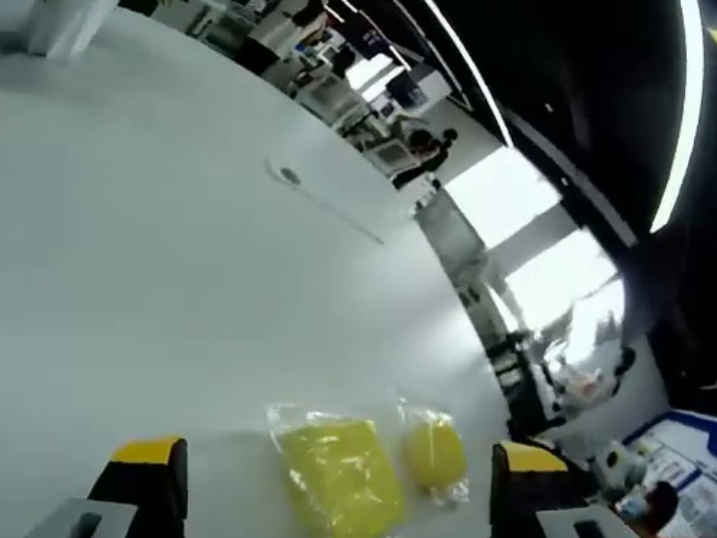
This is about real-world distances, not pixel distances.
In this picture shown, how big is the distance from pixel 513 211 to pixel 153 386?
564.8 centimetres

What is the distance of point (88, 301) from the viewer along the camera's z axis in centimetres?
12.6

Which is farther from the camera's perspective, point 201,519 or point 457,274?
point 457,274

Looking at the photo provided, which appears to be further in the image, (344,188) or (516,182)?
(516,182)

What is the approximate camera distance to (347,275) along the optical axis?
0.407m

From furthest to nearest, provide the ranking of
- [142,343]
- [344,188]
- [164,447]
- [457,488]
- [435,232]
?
1. [435,232]
2. [344,188]
3. [457,488]
4. [142,343]
5. [164,447]

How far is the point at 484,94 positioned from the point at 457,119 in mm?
2199

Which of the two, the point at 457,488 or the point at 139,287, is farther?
the point at 457,488

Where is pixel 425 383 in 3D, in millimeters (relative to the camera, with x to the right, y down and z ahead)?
(96, 159, 401)

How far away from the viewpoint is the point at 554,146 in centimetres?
367.2

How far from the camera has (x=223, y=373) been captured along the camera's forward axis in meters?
0.178

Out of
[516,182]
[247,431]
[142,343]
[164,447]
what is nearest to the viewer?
[164,447]

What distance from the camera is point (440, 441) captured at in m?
0.260

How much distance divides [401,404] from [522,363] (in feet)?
2.345

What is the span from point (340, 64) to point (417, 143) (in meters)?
1.067

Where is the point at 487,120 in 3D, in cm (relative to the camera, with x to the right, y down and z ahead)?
(270.0, -313.3, 544.5)

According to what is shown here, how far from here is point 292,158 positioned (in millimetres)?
521

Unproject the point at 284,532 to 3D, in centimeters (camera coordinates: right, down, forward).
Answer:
(-4.3, 15.9, 13.0)

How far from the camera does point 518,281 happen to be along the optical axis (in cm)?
446.5

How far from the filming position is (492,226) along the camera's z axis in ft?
16.492

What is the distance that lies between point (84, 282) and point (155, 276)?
0.177 ft

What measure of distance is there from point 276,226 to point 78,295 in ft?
0.781

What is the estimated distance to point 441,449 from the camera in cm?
25.5
